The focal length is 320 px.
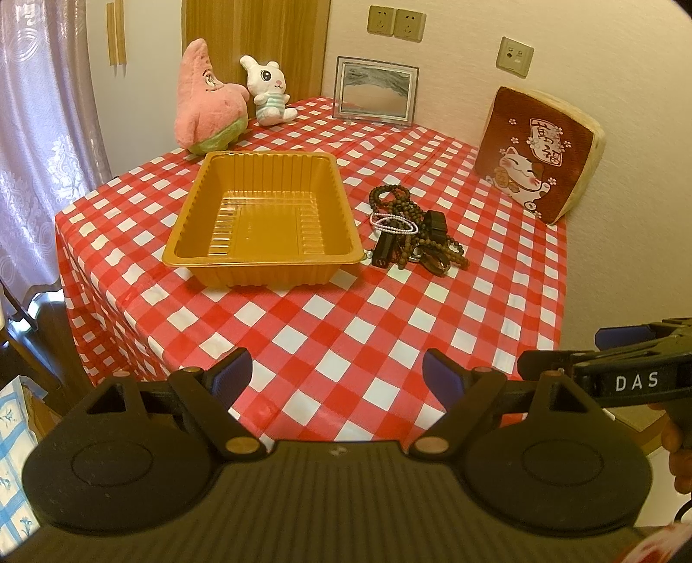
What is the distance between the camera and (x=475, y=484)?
45 millimetres

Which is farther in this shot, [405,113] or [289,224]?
[405,113]

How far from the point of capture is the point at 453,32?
2.087ft

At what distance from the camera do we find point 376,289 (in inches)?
15.83

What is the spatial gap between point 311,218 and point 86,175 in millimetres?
1304

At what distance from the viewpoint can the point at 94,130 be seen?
982mm

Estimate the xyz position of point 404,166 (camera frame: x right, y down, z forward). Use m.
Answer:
(0.142, -0.230, 0.653)

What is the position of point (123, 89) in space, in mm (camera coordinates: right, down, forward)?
(-684, -589, 729)

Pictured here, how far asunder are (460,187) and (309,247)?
371 mm

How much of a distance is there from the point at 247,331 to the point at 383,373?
15.1 cm

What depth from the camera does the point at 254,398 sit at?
28.0 centimetres

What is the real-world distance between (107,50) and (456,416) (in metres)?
1.261

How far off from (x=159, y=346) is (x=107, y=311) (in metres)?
0.219

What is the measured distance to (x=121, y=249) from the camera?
0.394 metres

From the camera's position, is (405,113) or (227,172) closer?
(227,172)

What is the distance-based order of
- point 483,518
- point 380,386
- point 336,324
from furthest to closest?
point 336,324, point 380,386, point 483,518

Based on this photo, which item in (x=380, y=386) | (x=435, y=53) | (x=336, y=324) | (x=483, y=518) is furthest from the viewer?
(x=435, y=53)

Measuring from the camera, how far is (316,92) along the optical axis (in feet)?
3.140

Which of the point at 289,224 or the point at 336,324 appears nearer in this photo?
the point at 336,324

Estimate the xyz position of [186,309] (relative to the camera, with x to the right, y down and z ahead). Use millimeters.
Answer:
(-175, 41, 343)

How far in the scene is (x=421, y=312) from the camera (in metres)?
0.382

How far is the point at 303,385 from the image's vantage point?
299 mm

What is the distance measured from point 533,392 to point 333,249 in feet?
1.127
